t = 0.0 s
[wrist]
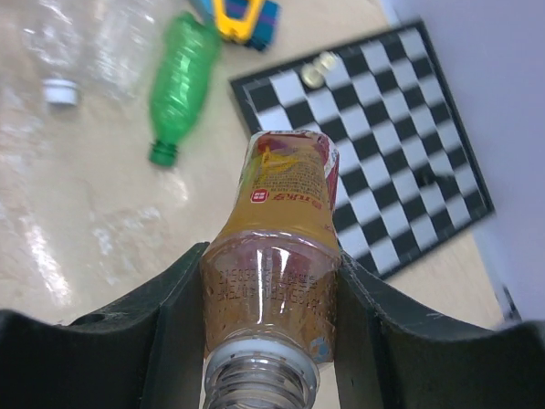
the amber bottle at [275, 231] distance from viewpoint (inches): 4.7
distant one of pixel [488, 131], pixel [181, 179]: pixel [488, 131]
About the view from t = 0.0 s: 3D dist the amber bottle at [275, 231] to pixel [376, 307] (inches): 1.9
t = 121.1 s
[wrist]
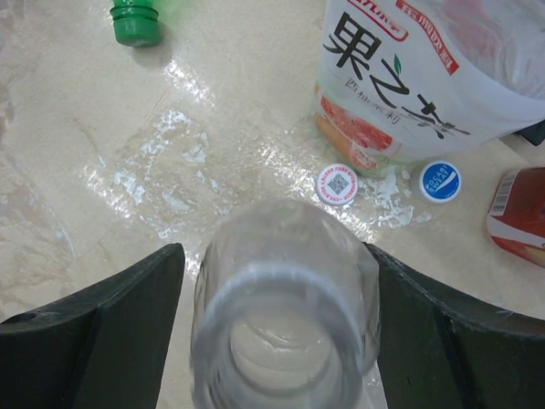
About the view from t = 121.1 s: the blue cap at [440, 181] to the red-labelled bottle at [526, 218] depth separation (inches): 1.3
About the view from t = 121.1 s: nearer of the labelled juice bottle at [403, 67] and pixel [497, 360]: pixel [497, 360]
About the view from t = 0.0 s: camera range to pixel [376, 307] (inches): 3.2
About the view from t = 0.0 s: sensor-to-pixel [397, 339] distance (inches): 2.4
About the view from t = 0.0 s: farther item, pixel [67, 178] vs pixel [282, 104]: pixel [282, 104]
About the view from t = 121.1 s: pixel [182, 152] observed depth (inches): 10.5
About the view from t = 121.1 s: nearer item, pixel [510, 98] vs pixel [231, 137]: pixel [510, 98]
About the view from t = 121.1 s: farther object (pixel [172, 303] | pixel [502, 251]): pixel [502, 251]
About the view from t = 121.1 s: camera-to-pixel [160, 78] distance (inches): 10.6
